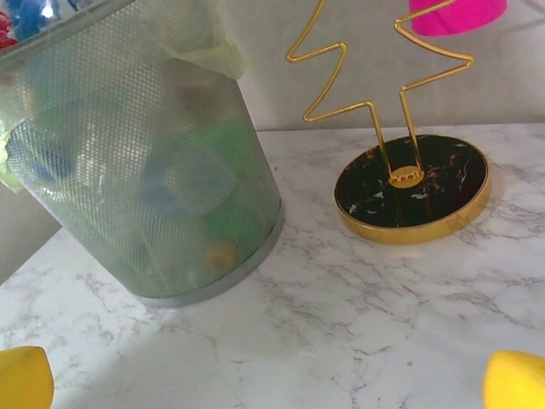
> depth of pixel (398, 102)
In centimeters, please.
55.5 centimeters
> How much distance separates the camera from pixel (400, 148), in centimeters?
49.5 centimeters
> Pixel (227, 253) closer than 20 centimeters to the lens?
no
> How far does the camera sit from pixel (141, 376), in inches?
16.0 inches
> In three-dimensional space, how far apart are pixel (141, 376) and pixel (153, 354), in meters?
0.022 meters
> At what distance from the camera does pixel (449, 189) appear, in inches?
16.5 inches
